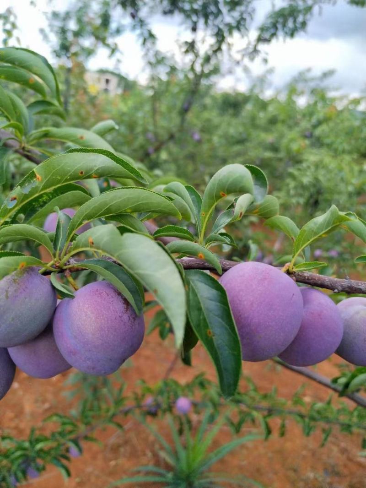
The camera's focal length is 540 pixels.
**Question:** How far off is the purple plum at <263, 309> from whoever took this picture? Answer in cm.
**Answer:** That's 29.3 cm.

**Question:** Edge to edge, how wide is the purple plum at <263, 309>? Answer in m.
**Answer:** About 0.039 m.

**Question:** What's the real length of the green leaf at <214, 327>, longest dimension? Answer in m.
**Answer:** My estimate is 0.064 m.

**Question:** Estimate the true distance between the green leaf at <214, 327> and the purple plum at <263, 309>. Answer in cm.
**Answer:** Around 3.8 cm, point to point.

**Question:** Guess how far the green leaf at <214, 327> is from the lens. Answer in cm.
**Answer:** 26.8 cm.

